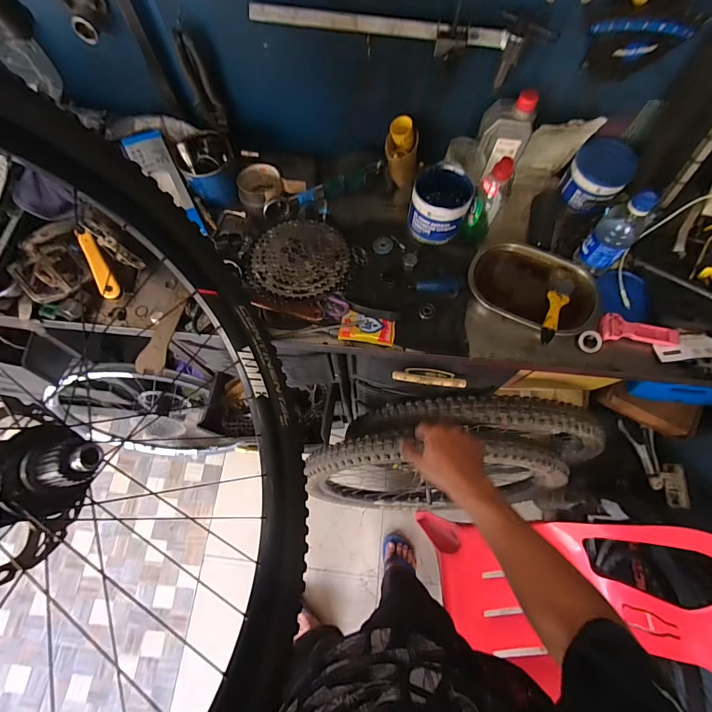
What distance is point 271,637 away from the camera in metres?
0.449

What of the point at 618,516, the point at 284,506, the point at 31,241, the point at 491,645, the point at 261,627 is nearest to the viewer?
the point at 261,627

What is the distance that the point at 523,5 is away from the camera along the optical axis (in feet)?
1.686

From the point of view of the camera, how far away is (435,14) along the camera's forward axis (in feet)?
1.736

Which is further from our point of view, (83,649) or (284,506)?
(83,649)

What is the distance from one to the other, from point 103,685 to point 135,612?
0.201 m

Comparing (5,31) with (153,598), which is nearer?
(5,31)

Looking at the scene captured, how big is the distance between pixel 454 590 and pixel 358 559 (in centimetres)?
46.8

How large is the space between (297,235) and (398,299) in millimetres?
214

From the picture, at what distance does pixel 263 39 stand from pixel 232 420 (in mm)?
749

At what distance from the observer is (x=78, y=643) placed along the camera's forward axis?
48.19 inches

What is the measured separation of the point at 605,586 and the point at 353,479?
2.425 ft

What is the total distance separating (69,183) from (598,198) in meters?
0.806

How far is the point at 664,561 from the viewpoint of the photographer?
0.873 meters

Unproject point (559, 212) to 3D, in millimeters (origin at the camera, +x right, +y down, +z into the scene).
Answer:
(394, -279, 740)

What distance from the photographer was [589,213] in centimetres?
72.0

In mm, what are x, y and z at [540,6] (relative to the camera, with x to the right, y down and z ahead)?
(249, -471, 514)

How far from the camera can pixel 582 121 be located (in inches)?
24.51

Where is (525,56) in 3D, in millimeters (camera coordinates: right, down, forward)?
(253, -447, 571)

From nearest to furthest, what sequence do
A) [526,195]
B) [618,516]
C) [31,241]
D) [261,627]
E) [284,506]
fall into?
[261,627]
[284,506]
[31,241]
[526,195]
[618,516]

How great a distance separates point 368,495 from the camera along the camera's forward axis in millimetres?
1247

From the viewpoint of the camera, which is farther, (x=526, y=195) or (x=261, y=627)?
(x=526, y=195)

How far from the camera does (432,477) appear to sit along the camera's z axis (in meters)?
0.543
